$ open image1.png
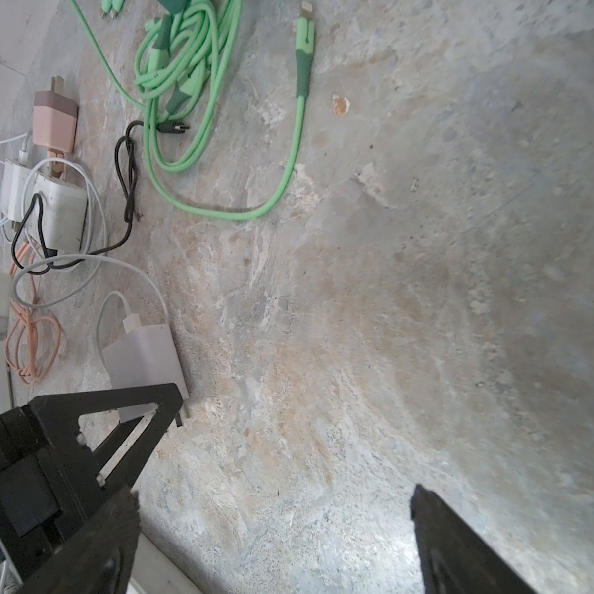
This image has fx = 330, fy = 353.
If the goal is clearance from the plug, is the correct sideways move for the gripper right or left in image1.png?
Right

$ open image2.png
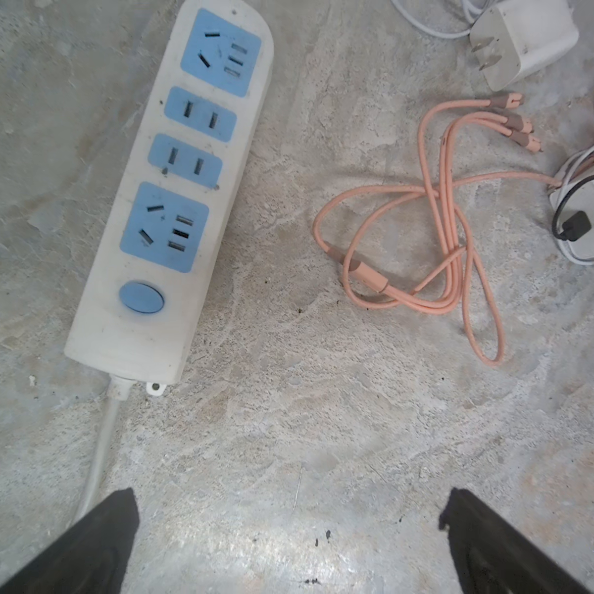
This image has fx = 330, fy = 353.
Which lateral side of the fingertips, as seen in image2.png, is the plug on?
Right

